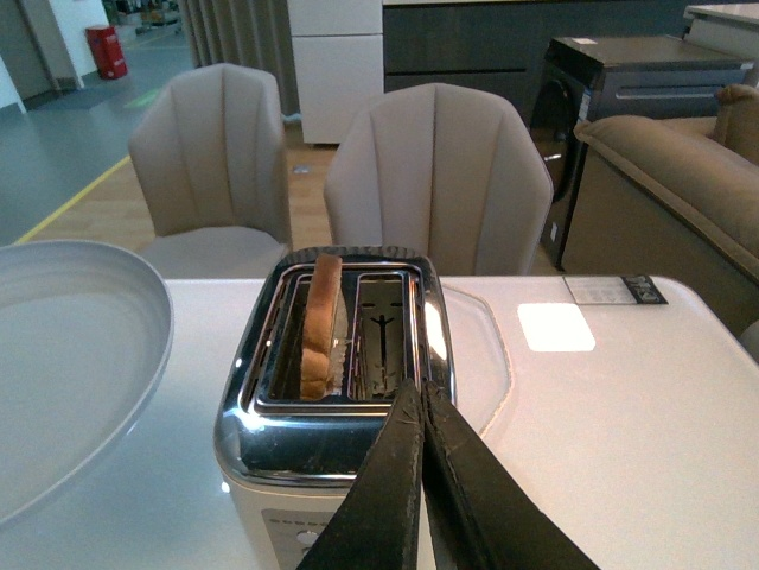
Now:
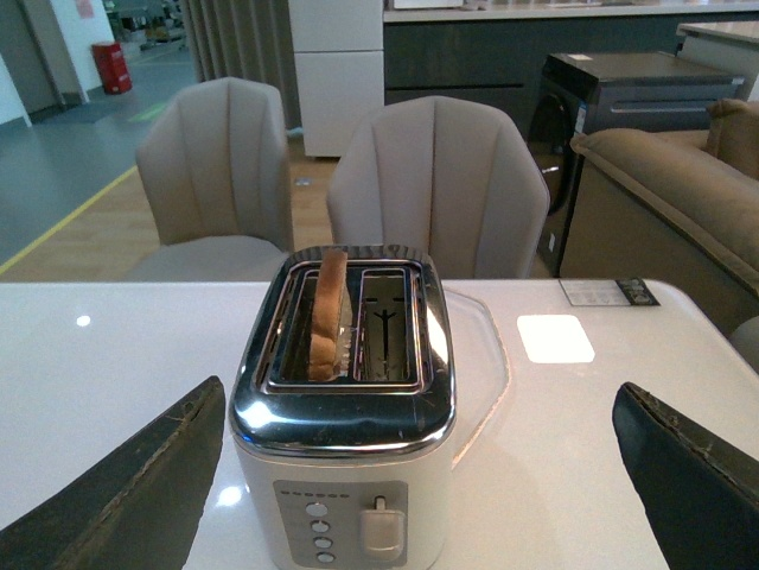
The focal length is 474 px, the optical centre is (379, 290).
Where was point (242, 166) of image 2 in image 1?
[238, 156]
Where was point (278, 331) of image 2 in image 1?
[267, 343]
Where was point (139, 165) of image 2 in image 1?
[132, 155]
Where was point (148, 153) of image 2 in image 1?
[141, 143]
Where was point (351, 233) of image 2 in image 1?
[349, 225]
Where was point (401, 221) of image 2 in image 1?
[401, 213]
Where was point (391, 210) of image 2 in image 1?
[391, 202]
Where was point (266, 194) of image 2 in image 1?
[263, 184]
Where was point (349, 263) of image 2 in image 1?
[344, 266]
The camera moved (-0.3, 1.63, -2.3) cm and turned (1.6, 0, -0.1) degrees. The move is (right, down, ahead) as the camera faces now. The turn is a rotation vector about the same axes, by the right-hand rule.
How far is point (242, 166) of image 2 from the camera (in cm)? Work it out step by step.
In image 1: (238, 156)
Lens distortion: small
Without the rotation = (238, 156) rotated by (-1.6, 0, 0.1) degrees = (239, 170)
Shift in y = 170 - 166 = 4 px, too small to triangulate
Depth by eye ≈ 142.5 cm
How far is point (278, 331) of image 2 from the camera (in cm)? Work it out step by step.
In image 1: (267, 343)
Lens distortion: small
Without the rotation = (267, 343) rotated by (-1.6, 0, 0.1) degrees = (267, 356)
Shift in y = 356 - 331 = 25 px
Pixels from centre = 356 - 290 = 66 px
Depth = (focal length × move down - pixels from centre × move ahead) / shift = (474 × 1.63 - 66 × (-2.3)) / 25 = (772.62 - (-151.8)) / 25 = 924.42 / 25 = 37.0 cm
